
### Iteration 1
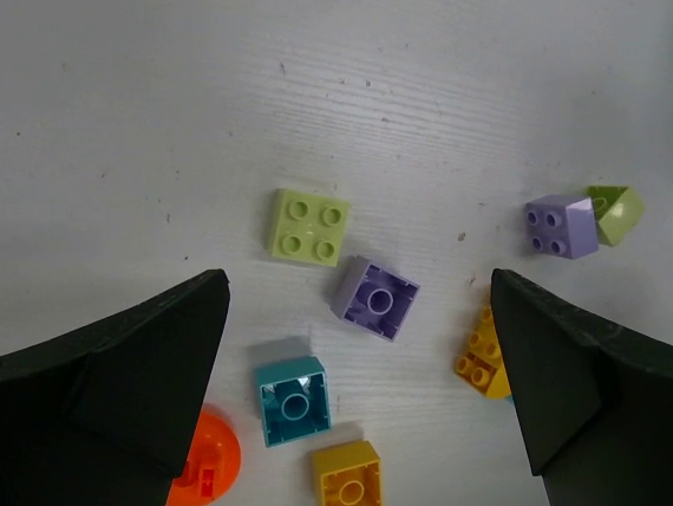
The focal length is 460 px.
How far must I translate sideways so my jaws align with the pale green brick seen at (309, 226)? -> 0.023 m left.

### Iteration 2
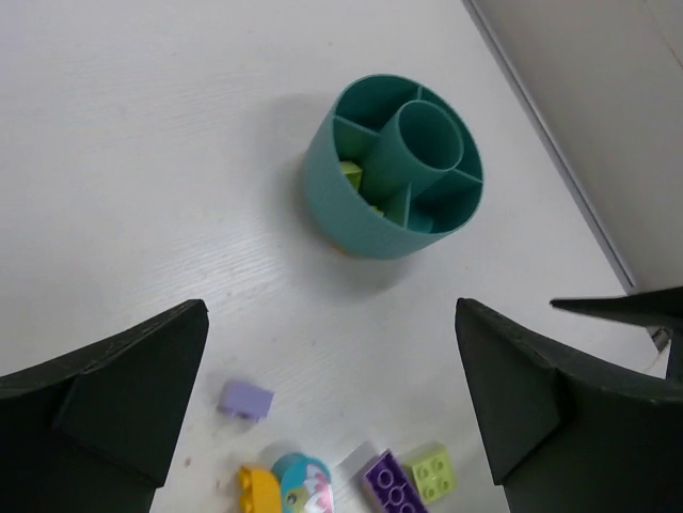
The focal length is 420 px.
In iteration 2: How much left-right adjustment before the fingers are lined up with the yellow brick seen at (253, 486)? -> About 0.056 m left.

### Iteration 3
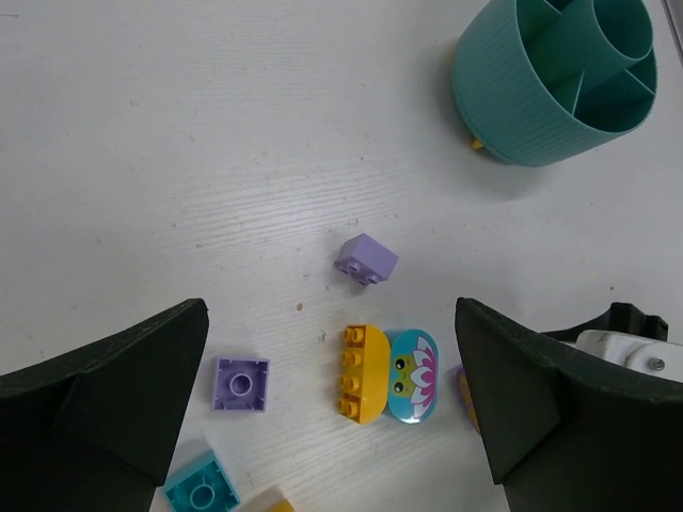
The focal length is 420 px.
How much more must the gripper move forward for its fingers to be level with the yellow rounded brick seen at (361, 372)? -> Close to 0.034 m.
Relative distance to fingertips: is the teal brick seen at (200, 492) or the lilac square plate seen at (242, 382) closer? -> The lilac square plate is closer.
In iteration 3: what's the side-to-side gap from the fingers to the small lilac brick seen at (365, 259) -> Close to 0.020 m right.
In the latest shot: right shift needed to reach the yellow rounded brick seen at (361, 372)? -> yes
